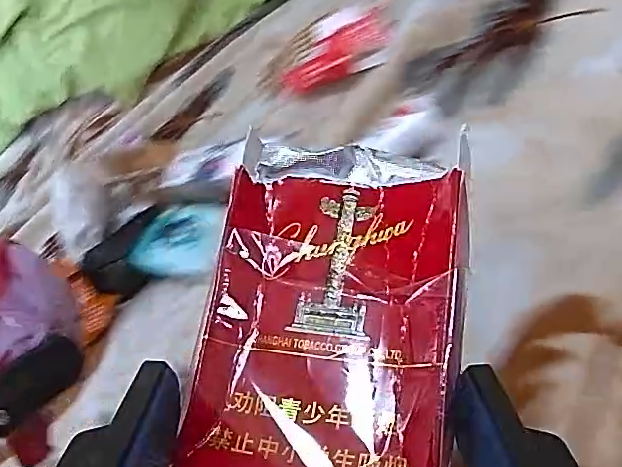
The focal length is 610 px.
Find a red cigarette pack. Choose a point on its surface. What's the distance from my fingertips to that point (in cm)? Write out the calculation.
Where the fingertips would meet: pixel (318, 381), depth ≈ 12.9 cm
Red cigarette pack: pixel (325, 353), depth ≈ 11.1 cm
Forward = object depth − fingertip depth = 11.1 − 12.9 = -1.8 cm
Right of the fingertips ≈ 0.1 cm
Down from the fingertips ≈ -1.0 cm
Straight-line distance = √(forward² + right² + down²) = √((-1.8)² + 0.1² + (-1.0)²) = 2.1 cm
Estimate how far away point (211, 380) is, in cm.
11.2
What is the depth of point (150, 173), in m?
0.467
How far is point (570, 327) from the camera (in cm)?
22.9
